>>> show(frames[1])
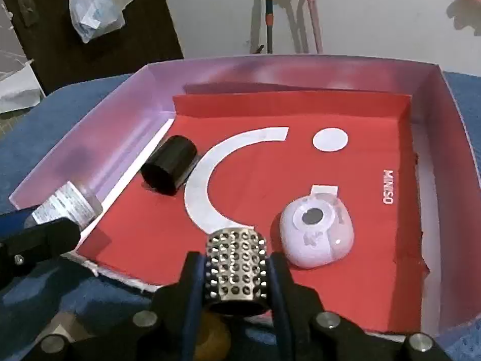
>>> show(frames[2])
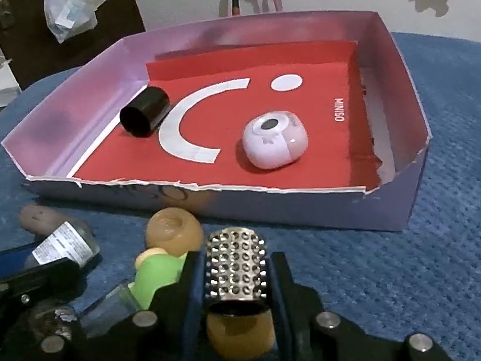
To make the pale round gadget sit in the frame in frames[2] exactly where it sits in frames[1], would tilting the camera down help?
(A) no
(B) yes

(A) no

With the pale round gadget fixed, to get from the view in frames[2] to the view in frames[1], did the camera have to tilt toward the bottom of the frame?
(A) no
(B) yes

(A) no

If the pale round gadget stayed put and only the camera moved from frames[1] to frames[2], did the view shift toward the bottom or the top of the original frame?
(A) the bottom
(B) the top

(A) the bottom

